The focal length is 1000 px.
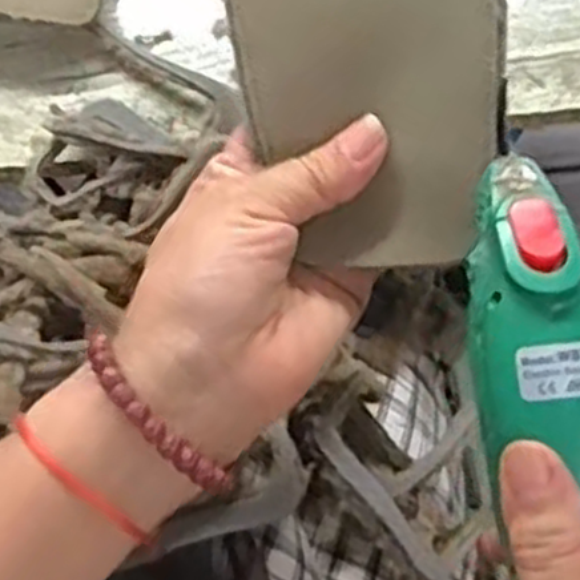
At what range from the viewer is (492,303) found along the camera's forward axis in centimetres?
30.1

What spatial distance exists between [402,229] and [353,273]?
0.03m

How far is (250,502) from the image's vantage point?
423 millimetres

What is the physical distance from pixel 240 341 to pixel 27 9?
8.90 inches

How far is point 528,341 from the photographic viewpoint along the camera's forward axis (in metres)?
0.29

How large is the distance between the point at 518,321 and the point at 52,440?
14.9cm

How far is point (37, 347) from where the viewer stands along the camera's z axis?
1.276ft

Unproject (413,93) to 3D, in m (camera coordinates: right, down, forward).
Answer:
(0.040, -0.065, 0.329)

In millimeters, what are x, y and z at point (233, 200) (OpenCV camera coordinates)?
(-19, -30, 326)

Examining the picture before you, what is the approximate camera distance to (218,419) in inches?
12.63

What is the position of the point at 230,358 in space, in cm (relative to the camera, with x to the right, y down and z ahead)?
(-1.9, 2.1, 31.7)

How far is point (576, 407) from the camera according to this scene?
0.961 ft

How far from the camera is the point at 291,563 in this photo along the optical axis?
42.3 cm

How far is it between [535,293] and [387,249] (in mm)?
67

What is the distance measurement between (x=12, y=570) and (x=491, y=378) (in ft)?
0.52

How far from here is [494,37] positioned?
317 mm

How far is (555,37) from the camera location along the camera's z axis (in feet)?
1.62
